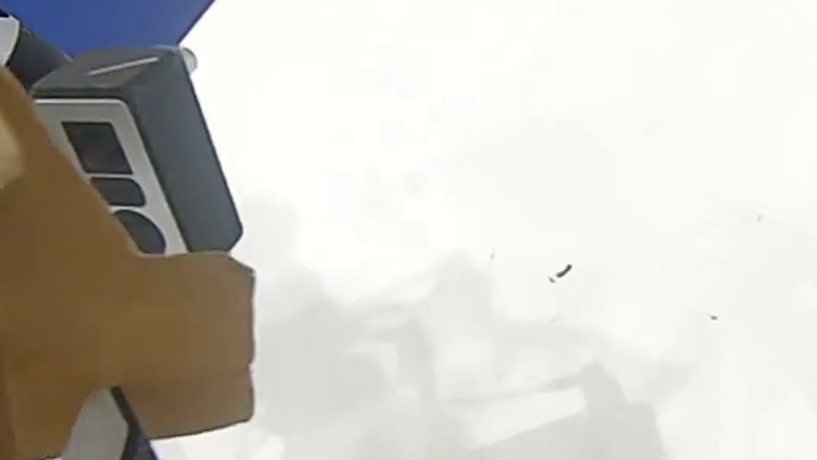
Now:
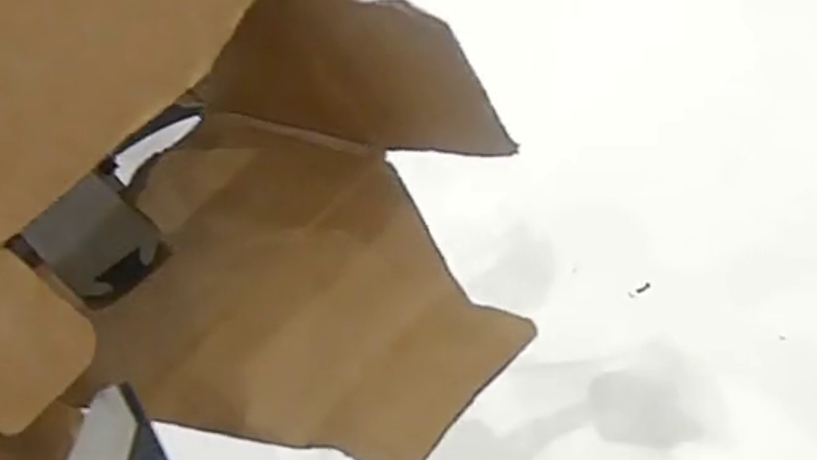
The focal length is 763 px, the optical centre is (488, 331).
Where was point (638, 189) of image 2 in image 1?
[558, 147]
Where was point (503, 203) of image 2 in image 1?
[420, 176]
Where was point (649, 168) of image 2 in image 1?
[569, 122]
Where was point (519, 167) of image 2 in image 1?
[434, 134]
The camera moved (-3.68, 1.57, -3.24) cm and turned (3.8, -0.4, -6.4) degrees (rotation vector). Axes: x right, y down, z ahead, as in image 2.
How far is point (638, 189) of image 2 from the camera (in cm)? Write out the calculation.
In image 1: (558, 147)
Lens distortion: small
Corrected for the turn = (558, 147) rotated by (-3.8, 0.4, 6.4) degrees = (579, 209)
Shift in x = 579 - 638 = -59 px
Pixels from centre = 579 - 488 = 91 px
Depth = (focal length * move right - pixels from centre * move ahead) / shift = (763 * (-3.68) - 91 * (-3.24)) / (-59) = (-2807.84 - (-294.84)) / (-59) = -2513 / (-59) = 42.6 cm
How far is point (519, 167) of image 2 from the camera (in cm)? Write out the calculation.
In image 1: (434, 134)
Lens distortion: small
Corrected for the turn = (434, 134) rotated by (-3.8, 0.4, 6.4) degrees = (459, 183)
Shift in x = 459 - 519 = -60 px
Pixels from centre = 459 - 488 = -29 px
Depth = (focal length * move right - pixels from centre * move ahead) / shift = (763 * (-3.68) - (-29) * (-3.24)) / (-60) = (-2807.84 - 93.96) / (-60) = -2901.8 / (-60) = 48.4 cm
